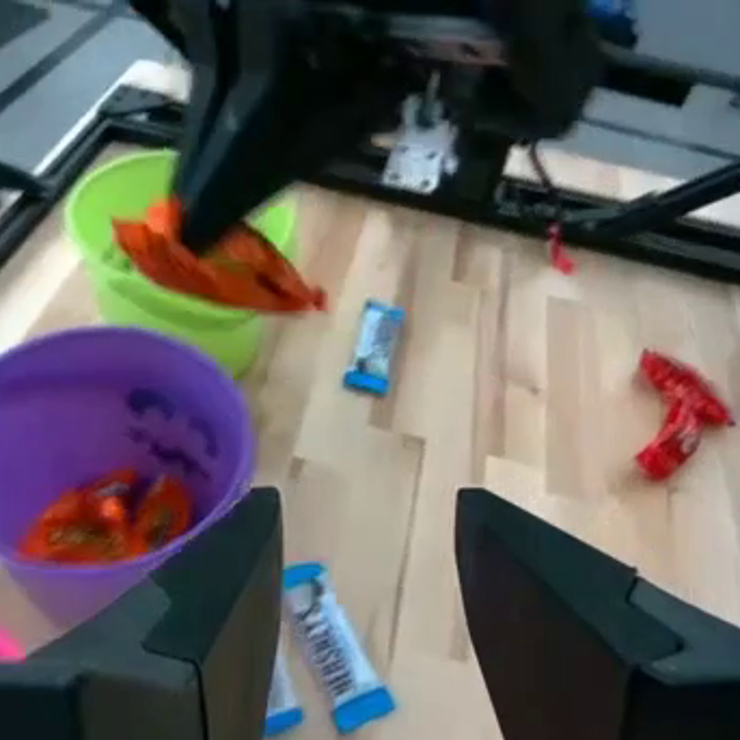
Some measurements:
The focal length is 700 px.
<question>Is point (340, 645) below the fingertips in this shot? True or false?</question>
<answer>true</answer>
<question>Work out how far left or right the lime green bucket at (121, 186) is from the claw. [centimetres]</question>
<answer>left 14.2 centimetres</answer>
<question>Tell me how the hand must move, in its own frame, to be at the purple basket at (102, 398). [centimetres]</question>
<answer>left 13.1 centimetres, down 8.5 centimetres, forward 28.3 centimetres</answer>
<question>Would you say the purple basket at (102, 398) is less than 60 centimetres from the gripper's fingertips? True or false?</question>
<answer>true</answer>
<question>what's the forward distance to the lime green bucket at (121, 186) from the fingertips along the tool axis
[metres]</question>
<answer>0.412 metres</answer>
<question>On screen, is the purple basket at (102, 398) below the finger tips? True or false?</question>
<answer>false</answer>
